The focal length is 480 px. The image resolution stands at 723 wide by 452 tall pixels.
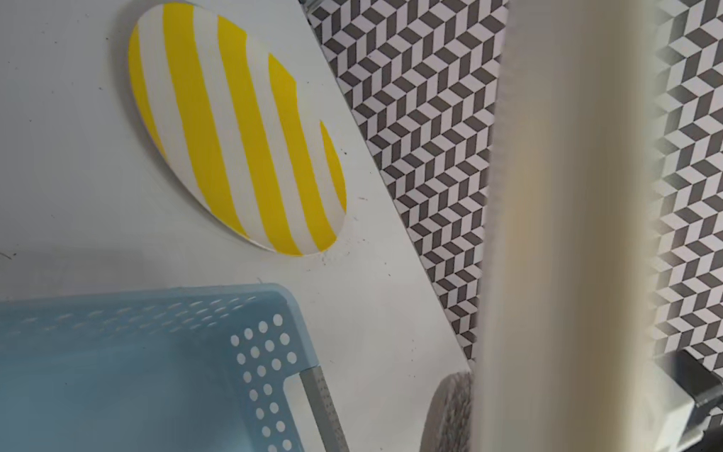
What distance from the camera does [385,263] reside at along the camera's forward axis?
2.321 feet

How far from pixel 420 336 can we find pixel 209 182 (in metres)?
0.363

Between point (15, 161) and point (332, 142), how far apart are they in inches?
15.76

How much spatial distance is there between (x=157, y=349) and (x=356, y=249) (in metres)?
0.314

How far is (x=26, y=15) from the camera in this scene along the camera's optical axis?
17.40 inches

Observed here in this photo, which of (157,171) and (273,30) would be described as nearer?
(157,171)

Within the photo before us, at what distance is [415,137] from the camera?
2.521 ft

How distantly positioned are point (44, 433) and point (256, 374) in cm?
13.7

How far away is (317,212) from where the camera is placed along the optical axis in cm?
62.3

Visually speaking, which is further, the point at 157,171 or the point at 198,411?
the point at 157,171

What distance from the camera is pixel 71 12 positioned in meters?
0.478

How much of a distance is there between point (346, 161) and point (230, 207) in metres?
0.260

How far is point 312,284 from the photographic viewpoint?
556 mm

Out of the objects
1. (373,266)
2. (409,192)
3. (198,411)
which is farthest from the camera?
(409,192)

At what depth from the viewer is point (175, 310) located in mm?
353

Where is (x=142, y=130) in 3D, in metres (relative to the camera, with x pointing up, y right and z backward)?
(0.073, -0.183, -0.475)

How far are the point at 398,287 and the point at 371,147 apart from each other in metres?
0.229

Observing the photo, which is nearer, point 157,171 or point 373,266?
point 157,171

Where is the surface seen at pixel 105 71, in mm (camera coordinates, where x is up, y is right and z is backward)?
(117, -209, -475)

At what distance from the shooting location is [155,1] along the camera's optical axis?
56.6 centimetres

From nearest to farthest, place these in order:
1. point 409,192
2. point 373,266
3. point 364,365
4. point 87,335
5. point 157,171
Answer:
point 87,335
point 157,171
point 364,365
point 373,266
point 409,192

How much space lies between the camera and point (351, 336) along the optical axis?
0.572m

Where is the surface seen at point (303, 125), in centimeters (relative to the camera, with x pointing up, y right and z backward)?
(11.9, -6.8, -67.7)
